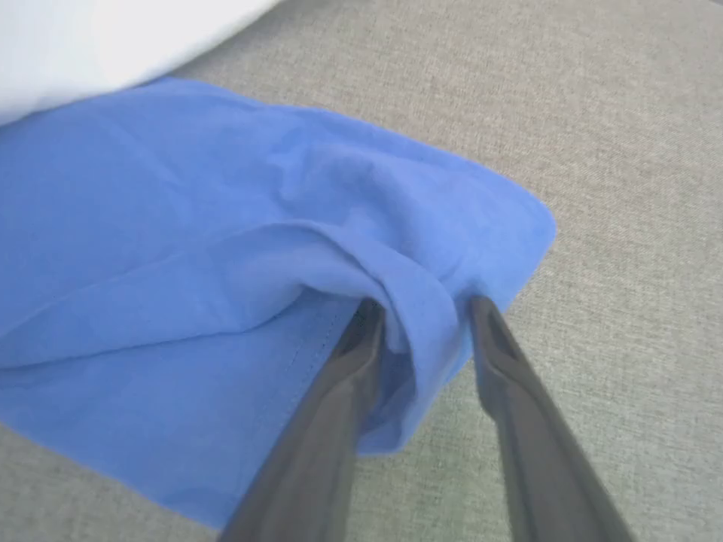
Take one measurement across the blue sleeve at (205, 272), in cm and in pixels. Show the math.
Actual size ~ 13.3 cm
Endpoints: (105, 473), (288, 106)
Apparent size = sqrt((288 - 105)**2 + (473 - 106)**2) = 410 px
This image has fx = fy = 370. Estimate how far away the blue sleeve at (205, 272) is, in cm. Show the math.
Depth = focal length * actual size / apparent size = 370 * 13.3 / 410 = 12.0 cm
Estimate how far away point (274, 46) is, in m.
0.151
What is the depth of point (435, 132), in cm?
14.8
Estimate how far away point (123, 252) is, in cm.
12.1
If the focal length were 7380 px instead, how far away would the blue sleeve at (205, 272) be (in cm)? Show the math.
Depth = focal length * actual size / apparent size = 7380 * 13.3 / 410 = 239.4 cm
